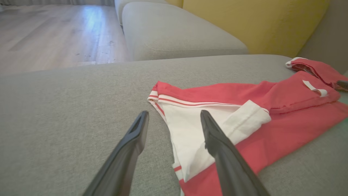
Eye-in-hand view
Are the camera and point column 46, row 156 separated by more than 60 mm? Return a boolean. true
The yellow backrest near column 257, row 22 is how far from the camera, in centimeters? 65.1 cm from the camera.
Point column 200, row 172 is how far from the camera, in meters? Looks like 0.140 m.
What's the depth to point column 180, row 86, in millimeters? About 261 mm.
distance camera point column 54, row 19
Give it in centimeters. I'd estimate 173.4 cm.
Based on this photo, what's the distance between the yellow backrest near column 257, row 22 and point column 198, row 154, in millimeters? Just about 796 mm.
